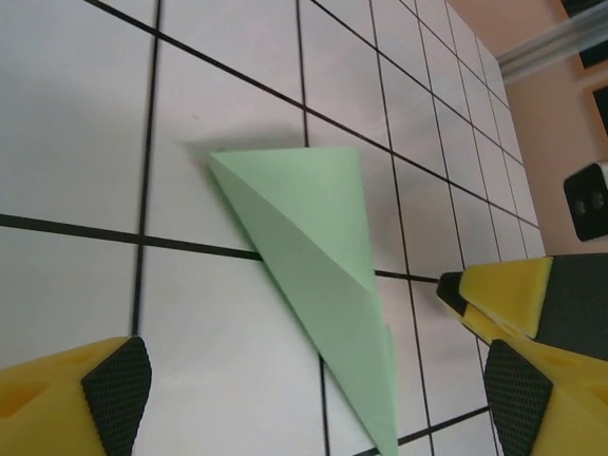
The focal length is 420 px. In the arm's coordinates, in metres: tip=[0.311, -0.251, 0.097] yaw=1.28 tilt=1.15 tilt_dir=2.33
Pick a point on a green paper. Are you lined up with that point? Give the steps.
Green paper: at (298, 202)
Going straight down, the gripper lands at: (132, 372)
Error right in the image: about 0.056 m
Error up in the image: about 0.078 m
Image right, in the arm's axes = (cos(yaw), sin(yaw)) = (cos(1.28), sin(1.28)) = (0.287, 0.958)
Image up, in the arm's axes = (-sin(yaw), cos(yaw)) = (-0.958, 0.287)
Move = error right * image right + error up * image up = 0.056 * (0.287, 0.958) + 0.078 * (-0.958, 0.287) = (-0.059, 0.076) m
New position = tip + move = (0.311, -0.251) + (-0.059, 0.076) = (0.252, -0.175) m
Length of the move = sqrt((-0.059)^2 + 0.076^2) = 0.096 m
Lined up (within 0.02 m)? 0.096 >= 0.02, so no
